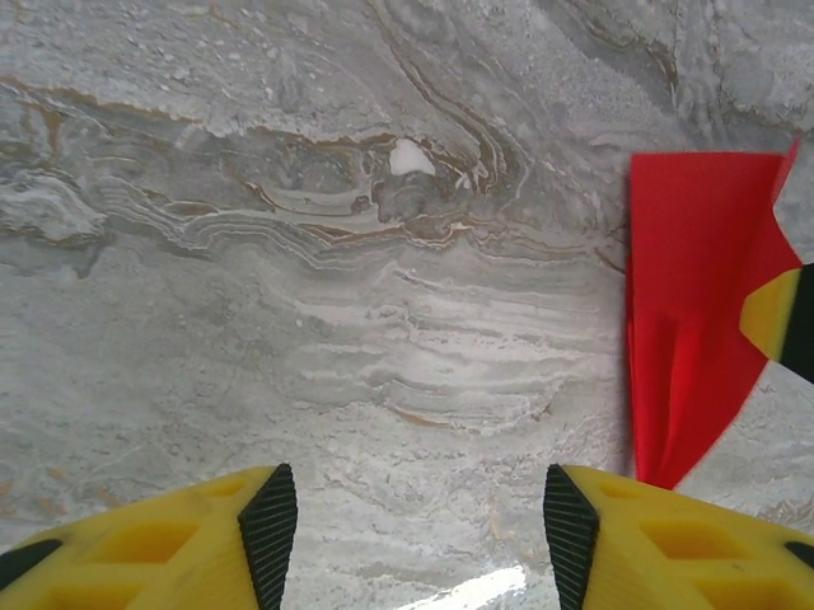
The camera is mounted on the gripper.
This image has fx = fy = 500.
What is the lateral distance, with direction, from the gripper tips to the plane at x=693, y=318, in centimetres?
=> Right: 13.9 cm
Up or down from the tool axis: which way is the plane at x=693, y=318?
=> Down
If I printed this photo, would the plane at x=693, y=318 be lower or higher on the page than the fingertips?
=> Higher
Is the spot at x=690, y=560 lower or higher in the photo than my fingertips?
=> Lower
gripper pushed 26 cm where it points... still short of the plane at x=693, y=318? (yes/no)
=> No
